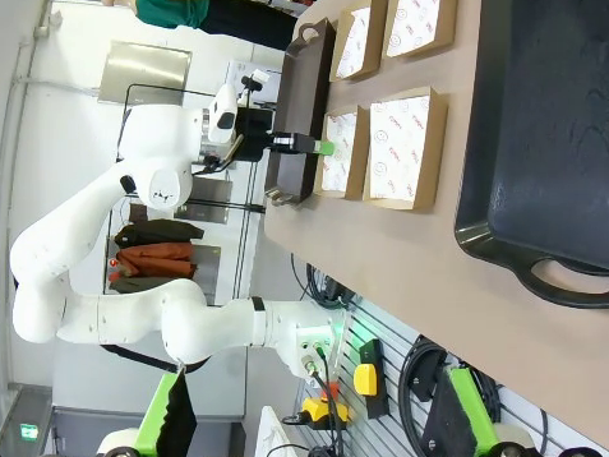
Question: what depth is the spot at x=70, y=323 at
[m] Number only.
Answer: 0.83

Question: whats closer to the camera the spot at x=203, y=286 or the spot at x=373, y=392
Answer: spot at x=373, y=392

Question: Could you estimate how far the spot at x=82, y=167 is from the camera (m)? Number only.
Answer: 3.83

